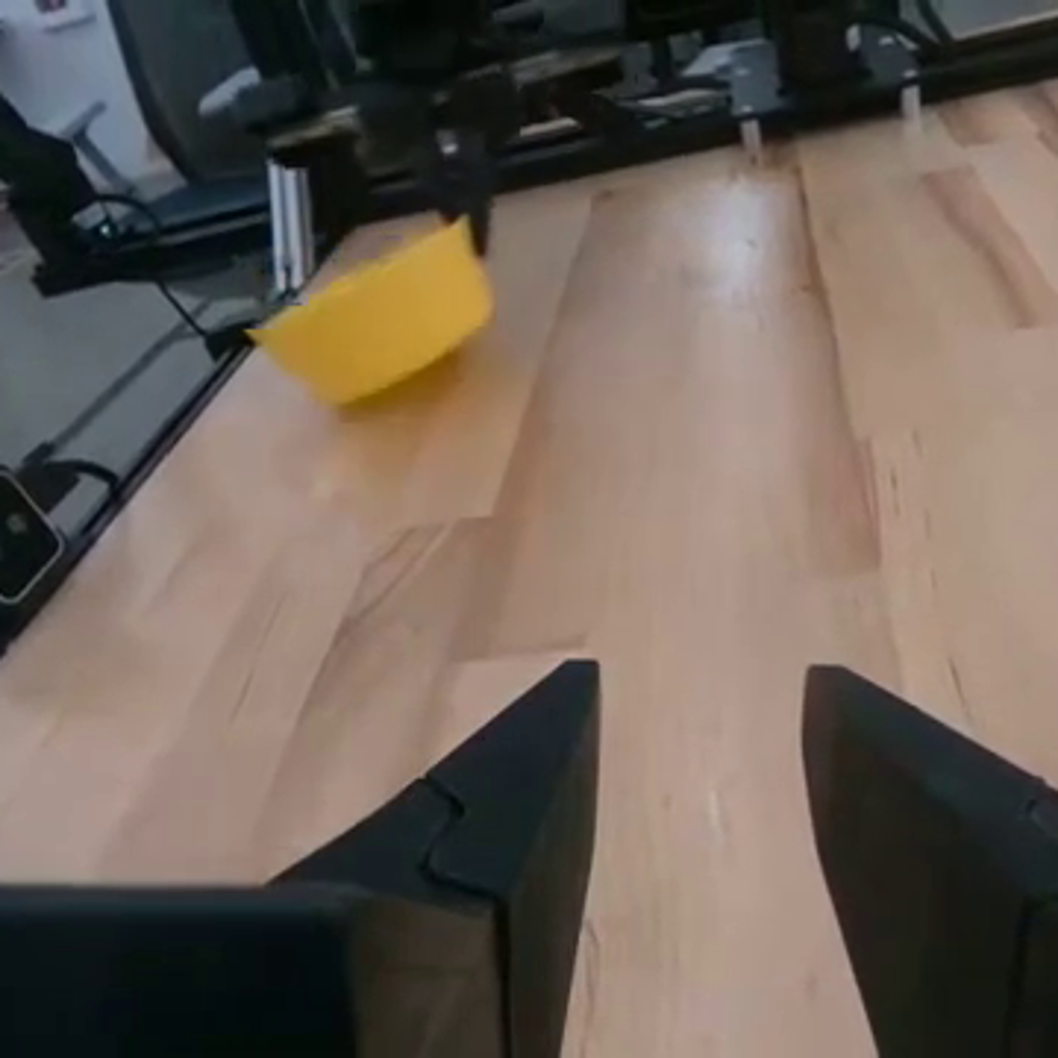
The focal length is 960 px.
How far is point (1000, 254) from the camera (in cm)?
44.9
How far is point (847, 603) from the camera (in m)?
0.29
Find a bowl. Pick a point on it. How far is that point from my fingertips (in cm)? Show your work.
Where the fingertips would meet: pixel (724, 698), depth ≈ 10.9 cm
Bowl: pixel (380, 312), depth ≈ 45.5 cm
Ahead = object depth − fingertip depth = 45.5 − 10.9 = 34.6 cm
Right of the fingertips ≈ -13.0 cm
Down from the fingertips ≈ -12.5 cm
Distance = √(ahead² + right² + down²) = √(34.6² + (-13.0)² + (-12.5)²) = 39.0 cm
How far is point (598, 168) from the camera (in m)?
0.70
